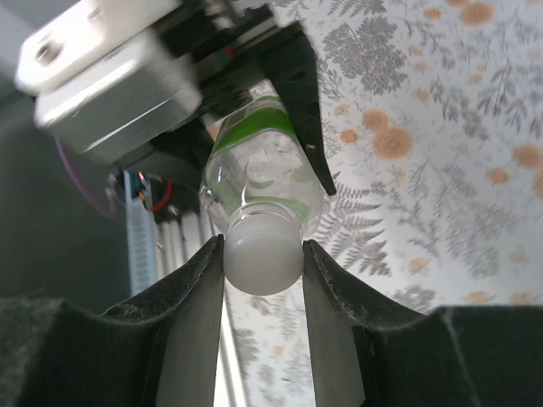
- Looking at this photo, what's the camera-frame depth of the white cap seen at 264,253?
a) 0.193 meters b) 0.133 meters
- b)
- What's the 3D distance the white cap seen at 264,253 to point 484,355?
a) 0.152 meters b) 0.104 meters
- b)
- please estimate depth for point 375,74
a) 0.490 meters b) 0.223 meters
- a)
